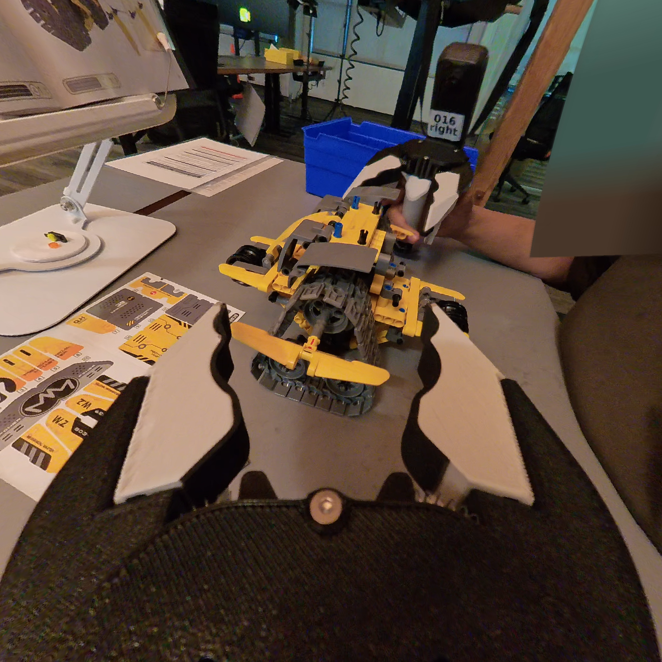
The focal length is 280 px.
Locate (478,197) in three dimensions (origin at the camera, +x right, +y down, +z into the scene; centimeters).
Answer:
(134.8, -121.9, 254.0)

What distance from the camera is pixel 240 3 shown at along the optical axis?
4.234 metres

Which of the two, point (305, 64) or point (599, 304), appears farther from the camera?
point (305, 64)

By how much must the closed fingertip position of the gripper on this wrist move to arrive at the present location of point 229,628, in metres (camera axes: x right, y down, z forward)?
(-0.014, 0.056, -0.114)

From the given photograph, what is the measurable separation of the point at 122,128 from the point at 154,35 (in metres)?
0.136

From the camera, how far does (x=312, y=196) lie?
53.4 centimetres

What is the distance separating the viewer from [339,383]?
0.218 m

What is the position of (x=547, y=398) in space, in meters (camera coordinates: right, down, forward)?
(0.207, 0.065, 0.266)

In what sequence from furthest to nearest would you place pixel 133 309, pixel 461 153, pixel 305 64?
pixel 305 64, pixel 461 153, pixel 133 309

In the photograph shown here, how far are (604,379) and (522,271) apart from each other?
0.782 ft

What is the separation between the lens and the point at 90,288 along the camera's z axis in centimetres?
27.6

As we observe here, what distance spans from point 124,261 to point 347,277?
0.930ft

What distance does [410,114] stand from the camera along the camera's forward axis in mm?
1474

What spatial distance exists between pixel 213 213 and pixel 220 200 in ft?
0.167

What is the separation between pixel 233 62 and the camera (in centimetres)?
249.4

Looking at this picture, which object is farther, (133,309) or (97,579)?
(133,309)

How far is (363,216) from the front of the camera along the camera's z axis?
20.1cm

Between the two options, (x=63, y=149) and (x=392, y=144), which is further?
(x=392, y=144)

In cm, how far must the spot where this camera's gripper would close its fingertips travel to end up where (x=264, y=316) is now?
15.3

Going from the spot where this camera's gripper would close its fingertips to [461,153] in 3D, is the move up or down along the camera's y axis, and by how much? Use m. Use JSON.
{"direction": "up", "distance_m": 0.186}

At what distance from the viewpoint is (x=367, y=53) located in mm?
4987

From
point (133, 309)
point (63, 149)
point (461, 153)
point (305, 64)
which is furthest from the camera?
point (305, 64)

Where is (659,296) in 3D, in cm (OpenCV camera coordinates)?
(28.2, -3.0, 23.9)

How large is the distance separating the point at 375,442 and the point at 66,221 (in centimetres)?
44.3

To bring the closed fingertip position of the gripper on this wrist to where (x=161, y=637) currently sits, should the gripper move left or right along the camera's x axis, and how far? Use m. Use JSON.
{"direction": "left", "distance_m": 0.023}

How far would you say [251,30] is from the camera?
4491mm

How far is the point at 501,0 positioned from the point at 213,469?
199.1 centimetres
